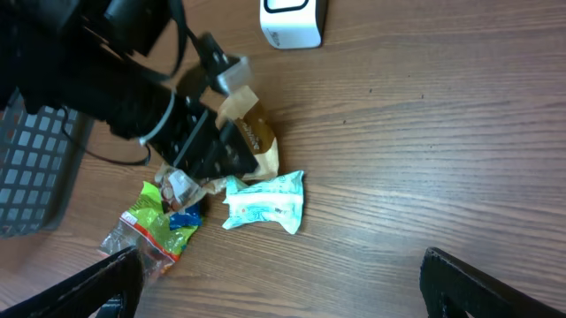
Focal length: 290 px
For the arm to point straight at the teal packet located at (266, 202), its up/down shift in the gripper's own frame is 6 in down.
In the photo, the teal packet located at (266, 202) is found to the left of the gripper.
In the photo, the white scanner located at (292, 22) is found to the right of the gripper.
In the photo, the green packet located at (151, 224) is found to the left of the gripper.
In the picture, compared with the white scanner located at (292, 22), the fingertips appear lower.
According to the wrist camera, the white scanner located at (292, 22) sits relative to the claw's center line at 3 in up.
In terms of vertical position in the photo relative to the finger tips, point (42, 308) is further down.
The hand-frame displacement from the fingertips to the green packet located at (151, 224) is 8 in left, 9 in down and 12 in forward.
